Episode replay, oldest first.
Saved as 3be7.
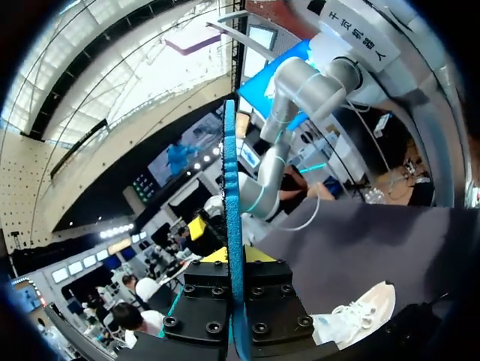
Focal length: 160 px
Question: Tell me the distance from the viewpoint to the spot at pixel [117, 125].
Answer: 4.16m

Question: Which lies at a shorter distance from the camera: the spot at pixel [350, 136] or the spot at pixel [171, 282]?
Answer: the spot at pixel [350, 136]

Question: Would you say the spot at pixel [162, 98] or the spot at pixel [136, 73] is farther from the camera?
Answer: the spot at pixel [162, 98]

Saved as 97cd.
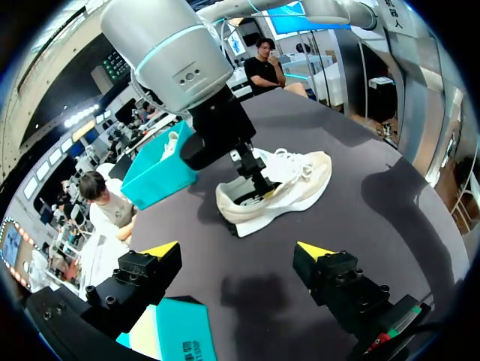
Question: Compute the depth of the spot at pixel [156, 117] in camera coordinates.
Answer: 2.72m

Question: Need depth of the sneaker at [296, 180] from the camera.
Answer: 0.30m

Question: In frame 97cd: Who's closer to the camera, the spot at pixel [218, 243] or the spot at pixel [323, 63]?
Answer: the spot at pixel [218, 243]

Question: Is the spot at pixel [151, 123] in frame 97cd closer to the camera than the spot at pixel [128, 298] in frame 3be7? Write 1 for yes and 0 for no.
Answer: 1

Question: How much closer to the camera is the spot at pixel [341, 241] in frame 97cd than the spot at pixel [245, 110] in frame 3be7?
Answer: 4.95m

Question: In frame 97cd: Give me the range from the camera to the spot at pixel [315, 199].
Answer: 0.32m

